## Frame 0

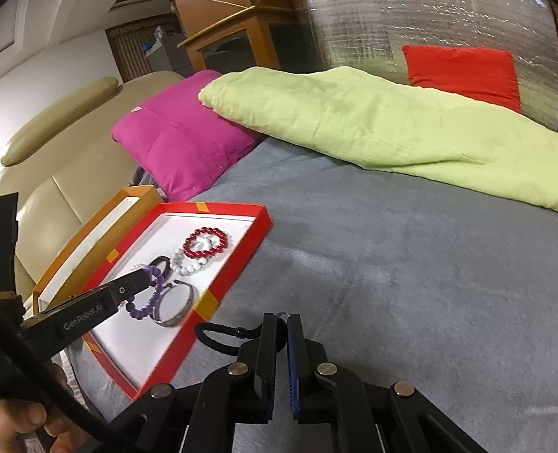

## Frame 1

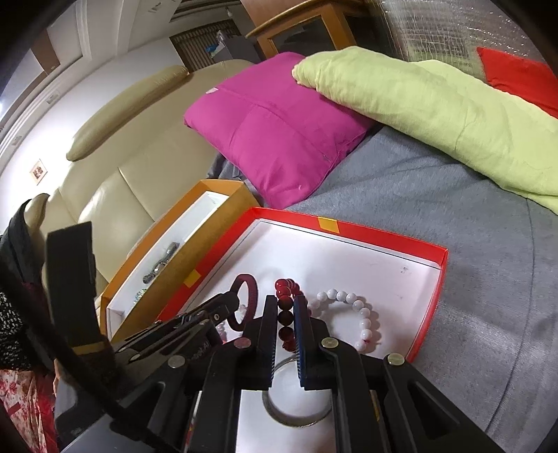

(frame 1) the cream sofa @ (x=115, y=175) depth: 41.7 centimeters
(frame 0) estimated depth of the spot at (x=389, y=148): 35.3 centimeters
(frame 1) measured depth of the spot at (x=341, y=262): 21.2 centimeters
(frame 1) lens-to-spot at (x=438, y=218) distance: 19.8 centimeters
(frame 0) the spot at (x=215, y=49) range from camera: 82.9 centimeters
